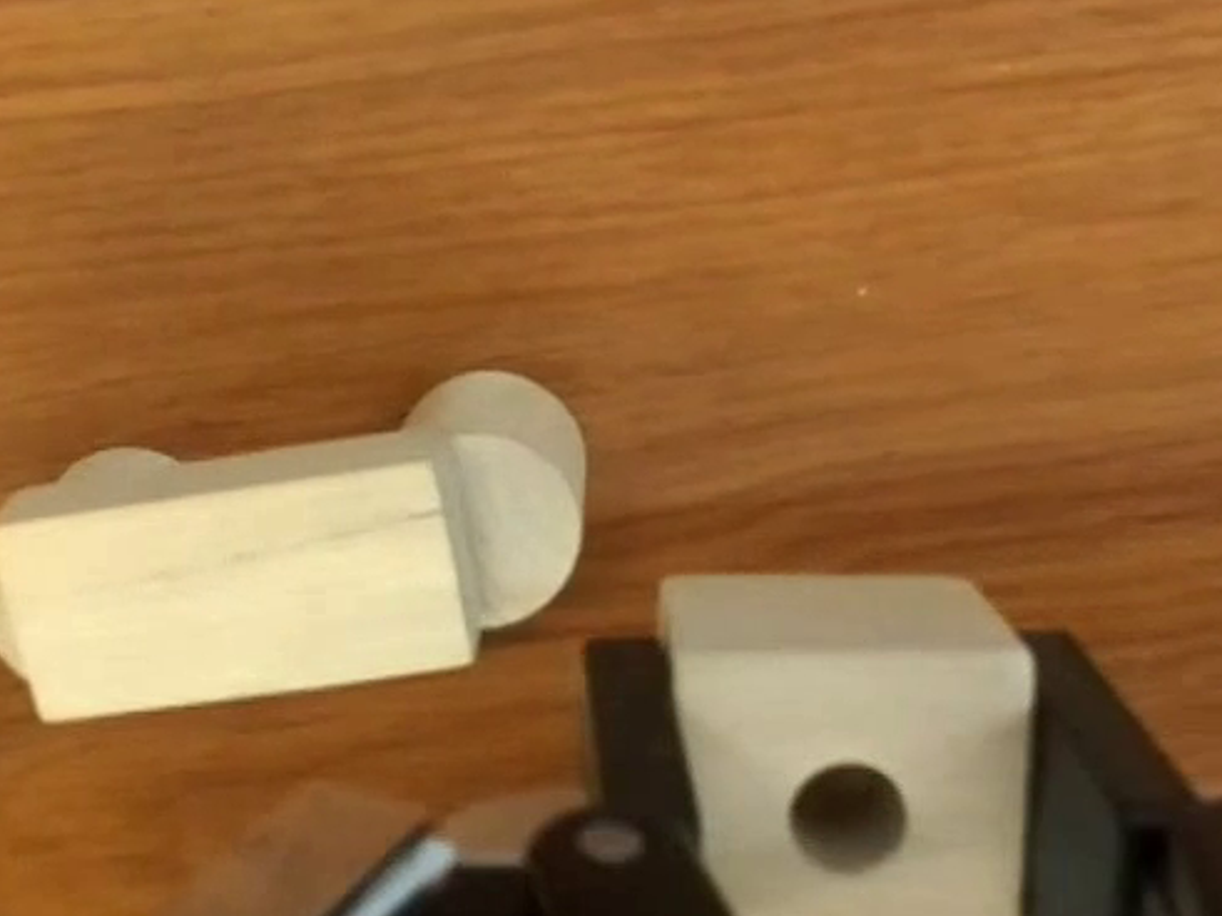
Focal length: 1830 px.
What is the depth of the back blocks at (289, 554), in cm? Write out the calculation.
True size ≈ 3.1 cm
Endpoints: (267, 451), (318, 687)
Size in the image = √((318 - 267)² + (687 - 451)²) = 241 px
Distance from the camera = focal length · true size / size in the image = 1830 · 3.1 / 241 = 23.5 cm
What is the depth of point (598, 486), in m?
0.274
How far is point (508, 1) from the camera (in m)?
0.250
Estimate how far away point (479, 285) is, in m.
0.264
